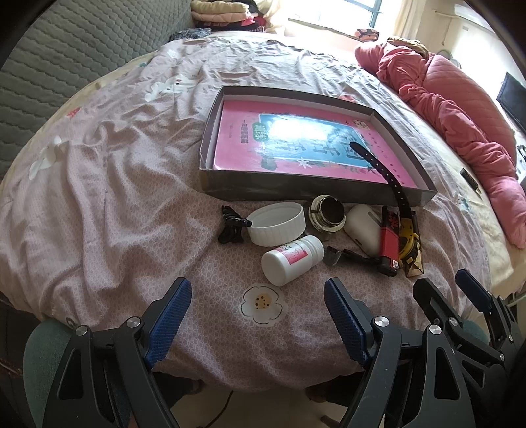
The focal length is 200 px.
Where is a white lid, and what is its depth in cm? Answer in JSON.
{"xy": [276, 224], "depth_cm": 17.2}
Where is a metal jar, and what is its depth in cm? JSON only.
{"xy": [327, 217], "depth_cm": 17.2}
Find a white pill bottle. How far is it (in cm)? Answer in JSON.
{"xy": [291, 260], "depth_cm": 14.0}
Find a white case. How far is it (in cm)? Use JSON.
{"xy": [363, 230], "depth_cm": 18.6}
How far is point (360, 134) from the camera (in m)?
0.296
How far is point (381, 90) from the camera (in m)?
0.509
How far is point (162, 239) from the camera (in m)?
0.157
